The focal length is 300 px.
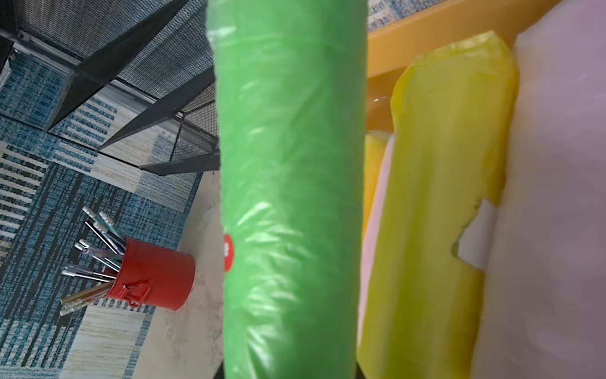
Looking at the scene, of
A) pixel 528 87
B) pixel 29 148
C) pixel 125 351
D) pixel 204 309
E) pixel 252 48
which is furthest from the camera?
pixel 125 351

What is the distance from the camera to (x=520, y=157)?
11.5cm

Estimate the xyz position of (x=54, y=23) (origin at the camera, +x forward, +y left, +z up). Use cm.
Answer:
(43.2, 36.9, 23.0)

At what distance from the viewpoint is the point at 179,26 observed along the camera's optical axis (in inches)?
14.65

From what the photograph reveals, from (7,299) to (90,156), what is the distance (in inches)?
10.27

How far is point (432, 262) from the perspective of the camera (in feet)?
0.393

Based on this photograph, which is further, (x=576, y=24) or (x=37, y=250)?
(x=37, y=250)

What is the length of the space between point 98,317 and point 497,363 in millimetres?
683

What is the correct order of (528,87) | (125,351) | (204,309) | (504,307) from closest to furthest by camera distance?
(504,307), (528,87), (204,309), (125,351)

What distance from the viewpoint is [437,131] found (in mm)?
130

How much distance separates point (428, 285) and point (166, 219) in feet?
2.112

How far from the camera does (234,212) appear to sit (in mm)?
79

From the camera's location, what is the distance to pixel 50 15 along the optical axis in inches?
16.44

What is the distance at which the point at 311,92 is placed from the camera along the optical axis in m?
0.073

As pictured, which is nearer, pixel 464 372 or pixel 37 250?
pixel 464 372

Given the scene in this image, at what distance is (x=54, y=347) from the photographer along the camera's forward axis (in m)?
0.518

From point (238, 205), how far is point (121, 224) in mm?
630

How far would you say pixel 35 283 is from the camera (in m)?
0.502

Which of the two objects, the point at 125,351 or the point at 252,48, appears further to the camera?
the point at 125,351

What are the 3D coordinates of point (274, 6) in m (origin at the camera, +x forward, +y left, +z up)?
(0.071, 0.007, 0.040)

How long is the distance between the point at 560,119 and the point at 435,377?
92 mm

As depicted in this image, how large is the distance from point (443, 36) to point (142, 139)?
1.924 feet

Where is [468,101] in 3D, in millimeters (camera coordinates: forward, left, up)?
(128, -66, 33)
